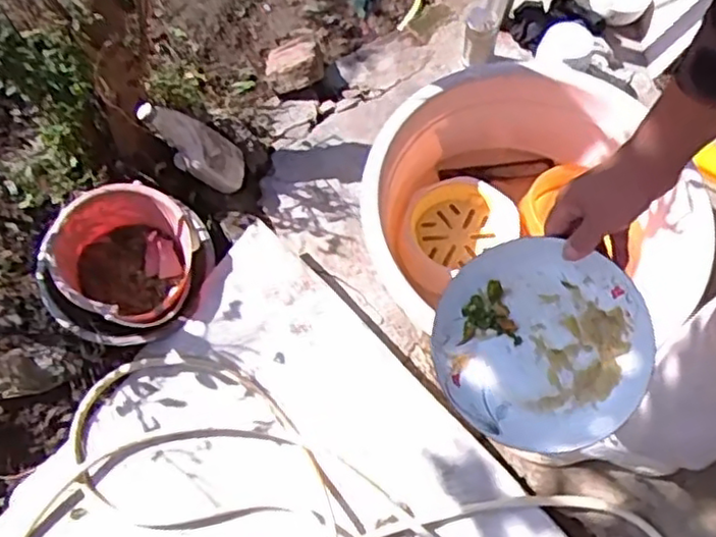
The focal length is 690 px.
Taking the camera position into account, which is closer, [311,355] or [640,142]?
[640,142]

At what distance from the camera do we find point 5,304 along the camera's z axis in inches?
45.54

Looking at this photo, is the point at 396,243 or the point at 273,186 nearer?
the point at 396,243

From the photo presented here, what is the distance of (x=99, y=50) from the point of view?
107.2cm

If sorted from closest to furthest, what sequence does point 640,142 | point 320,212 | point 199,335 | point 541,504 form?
point 640,142
point 541,504
point 199,335
point 320,212

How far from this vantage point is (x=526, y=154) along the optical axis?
1.246m

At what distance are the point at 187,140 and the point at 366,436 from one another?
0.578m

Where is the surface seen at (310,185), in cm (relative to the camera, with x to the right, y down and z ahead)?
(-8.7, -15.1, 125.3)

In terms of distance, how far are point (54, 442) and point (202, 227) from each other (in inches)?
16.81

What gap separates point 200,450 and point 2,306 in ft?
1.375

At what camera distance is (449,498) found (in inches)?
40.60

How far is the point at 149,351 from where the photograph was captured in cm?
111.5

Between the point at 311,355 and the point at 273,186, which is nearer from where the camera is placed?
the point at 311,355

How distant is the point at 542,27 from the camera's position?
1389mm

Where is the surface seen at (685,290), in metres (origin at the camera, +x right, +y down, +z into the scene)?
(0.514, 0.035, 1.081)

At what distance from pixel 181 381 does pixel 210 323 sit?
10.5cm

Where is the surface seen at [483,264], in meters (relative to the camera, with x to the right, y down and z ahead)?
(0.123, -0.004, 0.679)

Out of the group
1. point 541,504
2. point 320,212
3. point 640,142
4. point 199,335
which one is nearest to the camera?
point 640,142

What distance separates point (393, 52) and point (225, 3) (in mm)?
475

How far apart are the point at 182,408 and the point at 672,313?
795 mm

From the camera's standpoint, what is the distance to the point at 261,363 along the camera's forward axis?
3.680ft

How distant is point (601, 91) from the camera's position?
1177mm

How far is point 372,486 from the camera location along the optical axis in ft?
3.497
